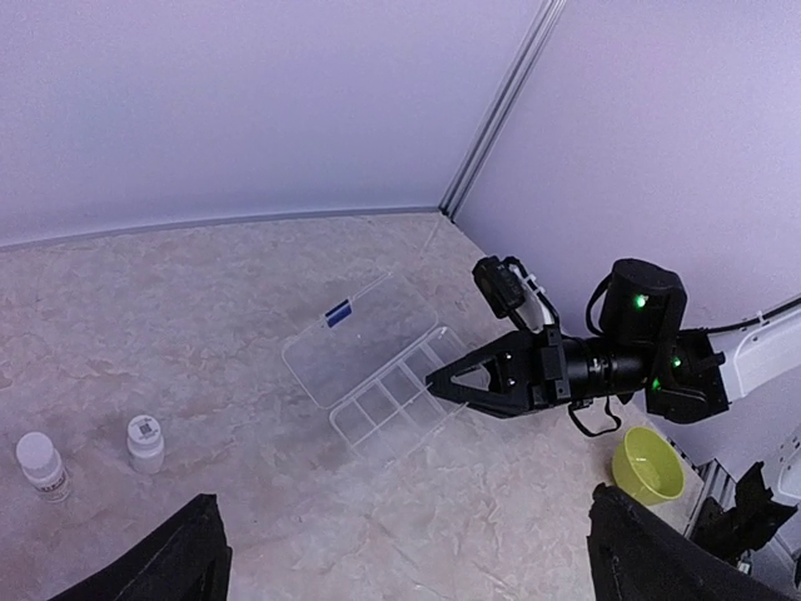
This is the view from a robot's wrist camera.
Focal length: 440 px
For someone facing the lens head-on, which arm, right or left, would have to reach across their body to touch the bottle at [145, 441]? left
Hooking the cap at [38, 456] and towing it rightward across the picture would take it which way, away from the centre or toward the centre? toward the centre
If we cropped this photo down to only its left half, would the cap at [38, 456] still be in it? yes
